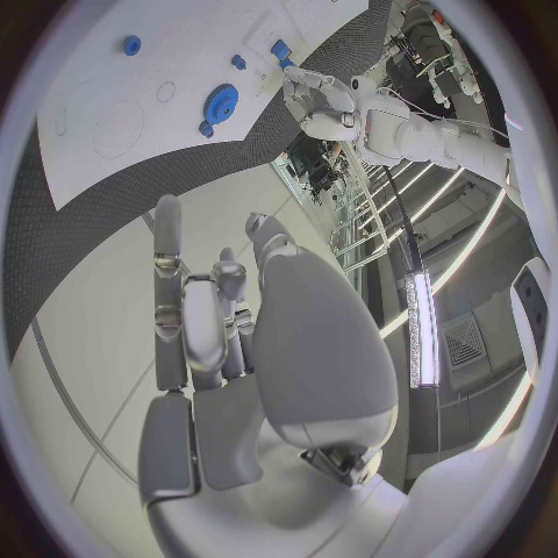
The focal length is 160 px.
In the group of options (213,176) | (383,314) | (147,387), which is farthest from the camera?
(383,314)

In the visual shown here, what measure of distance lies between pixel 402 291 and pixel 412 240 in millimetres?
1798

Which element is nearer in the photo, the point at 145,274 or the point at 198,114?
the point at 198,114

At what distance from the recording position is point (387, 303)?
73.39 inches

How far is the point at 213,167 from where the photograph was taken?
35.5 cm

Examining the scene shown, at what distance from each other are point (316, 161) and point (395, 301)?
1815 millimetres

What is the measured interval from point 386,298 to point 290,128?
224.1 cm

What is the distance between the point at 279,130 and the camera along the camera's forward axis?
0.439m

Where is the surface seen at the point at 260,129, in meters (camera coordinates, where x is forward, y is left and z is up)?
(0.359, 0.037, 0.330)

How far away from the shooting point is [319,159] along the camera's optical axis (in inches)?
58.14

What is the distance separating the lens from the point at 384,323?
176.3cm

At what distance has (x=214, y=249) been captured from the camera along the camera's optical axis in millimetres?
1032

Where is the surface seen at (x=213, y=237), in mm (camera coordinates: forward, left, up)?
(1028, 425, 225)

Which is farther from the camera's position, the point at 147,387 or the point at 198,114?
the point at 147,387

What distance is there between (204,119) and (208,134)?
2.3 centimetres

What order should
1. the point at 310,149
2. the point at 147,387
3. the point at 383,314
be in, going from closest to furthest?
the point at 147,387 → the point at 310,149 → the point at 383,314

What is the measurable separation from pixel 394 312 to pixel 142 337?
2670mm

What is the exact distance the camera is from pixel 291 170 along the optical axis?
1320 millimetres

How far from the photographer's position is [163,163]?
20.1 centimetres

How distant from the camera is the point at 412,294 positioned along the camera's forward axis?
18.53 inches

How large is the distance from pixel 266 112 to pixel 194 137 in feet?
0.637

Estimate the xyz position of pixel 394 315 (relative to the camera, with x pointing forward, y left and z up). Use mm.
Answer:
(1712, -1620, -406)

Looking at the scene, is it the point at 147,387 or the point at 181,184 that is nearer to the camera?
the point at 181,184
